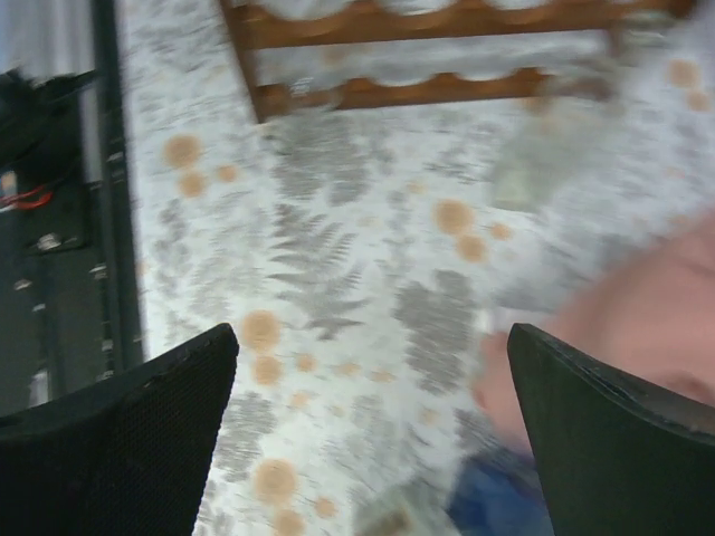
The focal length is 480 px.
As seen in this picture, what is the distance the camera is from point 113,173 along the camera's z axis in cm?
53.1

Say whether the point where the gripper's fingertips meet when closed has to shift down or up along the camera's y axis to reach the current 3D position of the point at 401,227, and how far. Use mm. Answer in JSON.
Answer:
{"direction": "up", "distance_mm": 64}

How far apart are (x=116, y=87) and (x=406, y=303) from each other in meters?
0.40

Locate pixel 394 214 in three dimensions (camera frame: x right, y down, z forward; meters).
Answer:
(0.041, -0.058, 0.528)

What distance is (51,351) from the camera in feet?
1.58

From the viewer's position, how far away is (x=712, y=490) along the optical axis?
5.9 cm

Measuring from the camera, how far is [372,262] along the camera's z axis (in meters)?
0.52

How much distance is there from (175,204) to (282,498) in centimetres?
31.8

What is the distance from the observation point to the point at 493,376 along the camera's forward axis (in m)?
0.43

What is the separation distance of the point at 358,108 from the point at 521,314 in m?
0.29

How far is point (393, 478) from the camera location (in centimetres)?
46.8

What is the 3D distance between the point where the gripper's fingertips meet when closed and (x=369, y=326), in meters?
0.35

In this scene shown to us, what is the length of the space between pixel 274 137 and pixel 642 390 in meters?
0.51

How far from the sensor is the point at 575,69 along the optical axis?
57.4 centimetres

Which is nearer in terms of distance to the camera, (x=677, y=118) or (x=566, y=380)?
(x=566, y=380)

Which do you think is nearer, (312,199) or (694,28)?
(312,199)

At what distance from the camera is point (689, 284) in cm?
22.4

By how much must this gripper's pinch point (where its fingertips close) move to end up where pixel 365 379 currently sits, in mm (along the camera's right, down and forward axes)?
(4, 93, 340)

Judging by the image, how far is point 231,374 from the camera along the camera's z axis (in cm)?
14.3

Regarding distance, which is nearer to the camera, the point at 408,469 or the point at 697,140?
the point at 408,469

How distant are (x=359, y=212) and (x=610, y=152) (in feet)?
1.00

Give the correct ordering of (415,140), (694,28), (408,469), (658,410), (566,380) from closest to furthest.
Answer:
(658,410) → (566,380) → (408,469) → (415,140) → (694,28)

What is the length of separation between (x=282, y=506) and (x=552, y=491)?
40.6cm

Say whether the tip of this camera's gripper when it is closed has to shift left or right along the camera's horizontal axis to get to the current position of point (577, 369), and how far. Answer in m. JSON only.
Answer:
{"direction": "right", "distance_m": 0.042}

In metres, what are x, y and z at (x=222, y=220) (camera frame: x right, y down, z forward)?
(-0.143, -0.050, 0.520)

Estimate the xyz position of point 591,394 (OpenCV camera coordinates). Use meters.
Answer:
(0.045, 0.025, 0.091)

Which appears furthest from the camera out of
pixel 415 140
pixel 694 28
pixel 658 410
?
pixel 694 28
